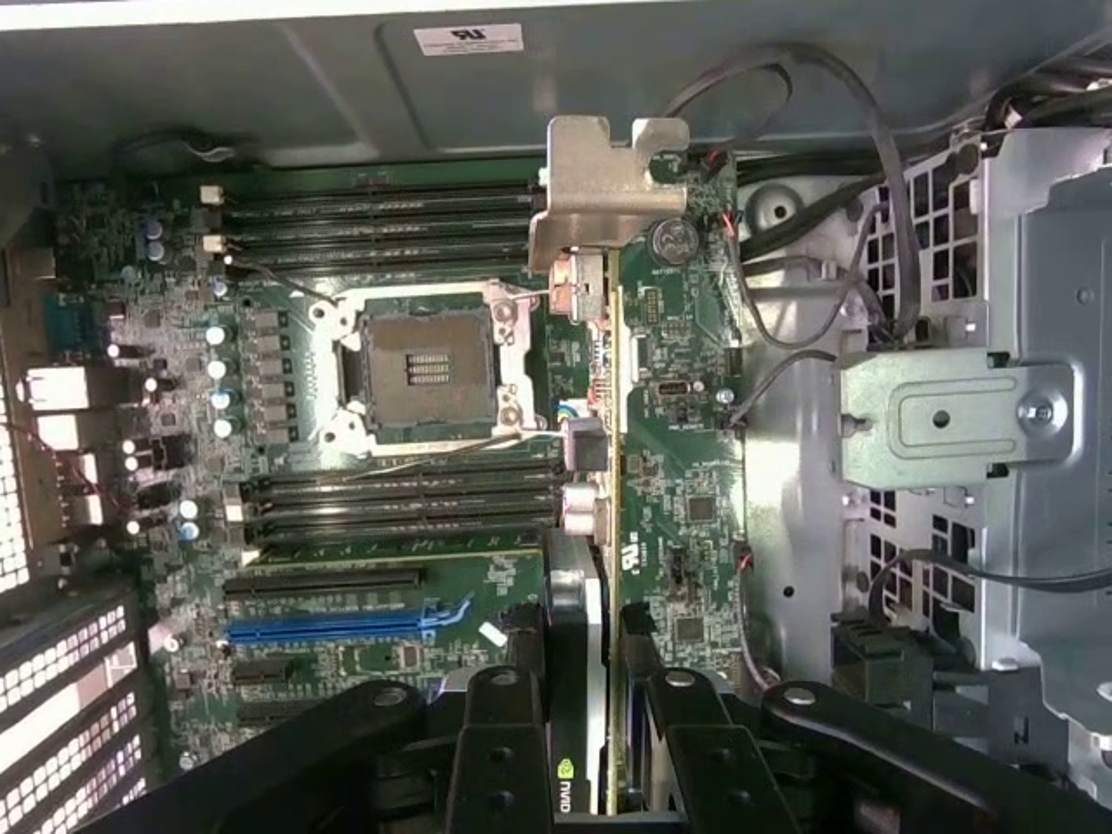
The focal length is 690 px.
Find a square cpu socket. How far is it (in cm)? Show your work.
Location: (430, 364)
Edges: (367, 373), (492, 366)
Apparent size = sqrt((492 - 367)**2 + (373 - 366)**2) = 125 px
Real size ~ 5.6 cm
Distance from the camera = focal length * real size / apparent size = 690 * 5.6 / 125 = 30.9 cm
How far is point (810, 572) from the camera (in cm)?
34.2
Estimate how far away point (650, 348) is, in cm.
31.5
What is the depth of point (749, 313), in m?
0.32
